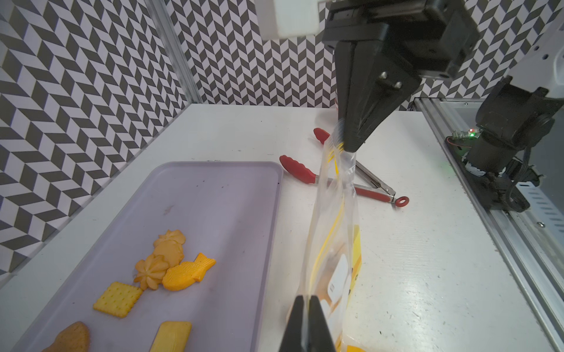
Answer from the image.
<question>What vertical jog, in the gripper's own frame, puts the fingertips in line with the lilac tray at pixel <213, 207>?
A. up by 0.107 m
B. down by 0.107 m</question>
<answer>B.</answer>
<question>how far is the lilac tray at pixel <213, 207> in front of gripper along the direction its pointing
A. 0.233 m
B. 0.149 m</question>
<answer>A.</answer>
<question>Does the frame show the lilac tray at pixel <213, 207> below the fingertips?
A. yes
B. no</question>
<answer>B.</answer>
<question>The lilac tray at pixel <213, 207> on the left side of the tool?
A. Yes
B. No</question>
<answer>A.</answer>
